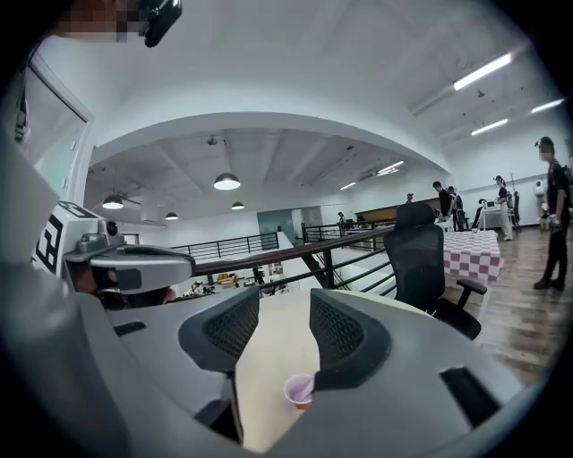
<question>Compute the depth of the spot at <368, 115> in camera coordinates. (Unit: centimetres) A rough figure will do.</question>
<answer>About 138 cm.</answer>
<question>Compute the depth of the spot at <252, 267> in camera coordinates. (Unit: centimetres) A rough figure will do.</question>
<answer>About 94 cm.</answer>
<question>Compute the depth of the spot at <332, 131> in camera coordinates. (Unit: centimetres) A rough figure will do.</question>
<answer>About 133 cm.</answer>
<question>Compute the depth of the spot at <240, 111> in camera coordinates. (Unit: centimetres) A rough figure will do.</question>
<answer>About 92 cm.</answer>
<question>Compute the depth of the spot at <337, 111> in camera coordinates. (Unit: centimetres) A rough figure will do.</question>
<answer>About 121 cm.</answer>
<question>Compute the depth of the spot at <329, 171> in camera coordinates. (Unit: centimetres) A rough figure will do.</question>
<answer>About 546 cm.</answer>
